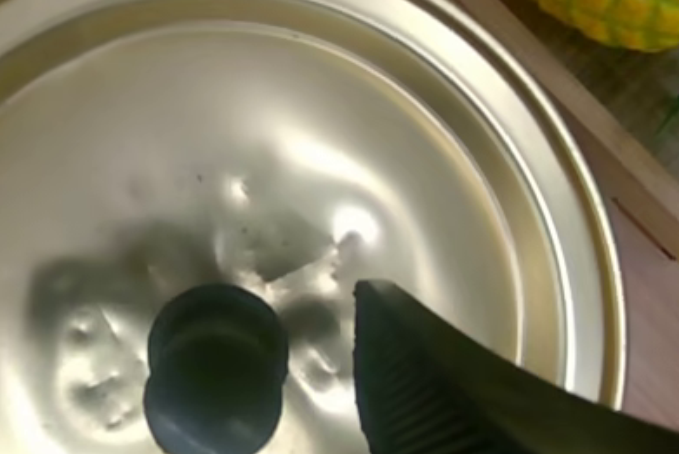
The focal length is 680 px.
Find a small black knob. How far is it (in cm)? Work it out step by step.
Pixel: (216, 374)
Edge pixels: (150, 370), (284, 381)
Apparent size = √((284 − 150)² + (381 − 370)²) = 134 px
True size ≈ 2.3 cm
Depth = focal length × true size / apparent size = 680 × 2.3 / 134 = 11.7 cm
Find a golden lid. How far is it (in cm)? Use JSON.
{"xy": [197, 143], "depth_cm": 13.9}
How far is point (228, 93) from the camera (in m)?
0.140
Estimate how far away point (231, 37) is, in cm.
14.0
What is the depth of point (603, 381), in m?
0.141
